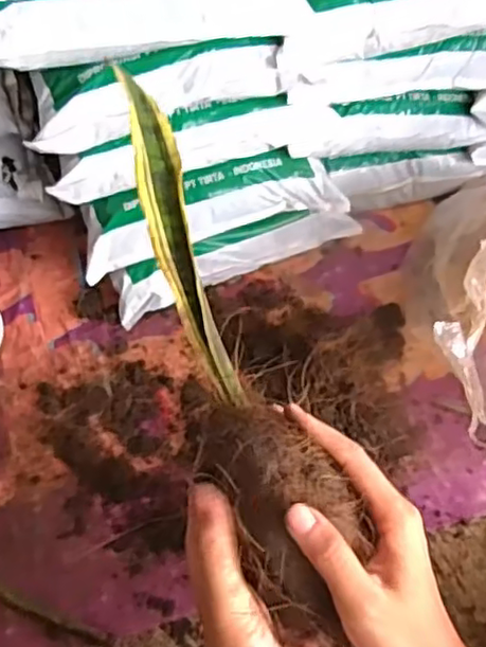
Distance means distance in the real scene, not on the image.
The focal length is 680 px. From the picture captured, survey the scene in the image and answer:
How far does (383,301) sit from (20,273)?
20.19 inches

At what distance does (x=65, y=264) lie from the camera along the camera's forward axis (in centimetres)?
97.8

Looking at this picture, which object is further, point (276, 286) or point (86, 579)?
point (276, 286)

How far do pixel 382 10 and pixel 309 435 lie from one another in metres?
0.59

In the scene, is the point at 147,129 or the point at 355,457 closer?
the point at 355,457

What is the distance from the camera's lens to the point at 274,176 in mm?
864

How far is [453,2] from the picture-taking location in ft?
2.51

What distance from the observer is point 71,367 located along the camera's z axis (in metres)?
0.88

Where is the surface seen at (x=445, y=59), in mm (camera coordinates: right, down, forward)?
(252, -328, 836)

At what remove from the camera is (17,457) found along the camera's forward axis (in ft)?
2.71

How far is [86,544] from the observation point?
772mm

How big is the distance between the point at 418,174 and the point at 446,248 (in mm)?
249

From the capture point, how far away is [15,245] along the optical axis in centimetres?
102.2

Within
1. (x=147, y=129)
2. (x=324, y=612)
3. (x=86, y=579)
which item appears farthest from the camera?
(x=86, y=579)

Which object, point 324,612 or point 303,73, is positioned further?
point 303,73

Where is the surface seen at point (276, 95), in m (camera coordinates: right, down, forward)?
(0.040, -0.267, 0.795)

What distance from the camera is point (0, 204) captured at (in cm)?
96.8

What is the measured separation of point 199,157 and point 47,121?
175 millimetres

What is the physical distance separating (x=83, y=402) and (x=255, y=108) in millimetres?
413

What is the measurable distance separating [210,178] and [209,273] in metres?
0.13

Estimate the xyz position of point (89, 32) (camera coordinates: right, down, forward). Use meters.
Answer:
(-0.156, -0.298, 0.700)

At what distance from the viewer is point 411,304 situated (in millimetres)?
853

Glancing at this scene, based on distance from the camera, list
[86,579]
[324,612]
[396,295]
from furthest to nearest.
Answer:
1. [396,295]
2. [86,579]
3. [324,612]
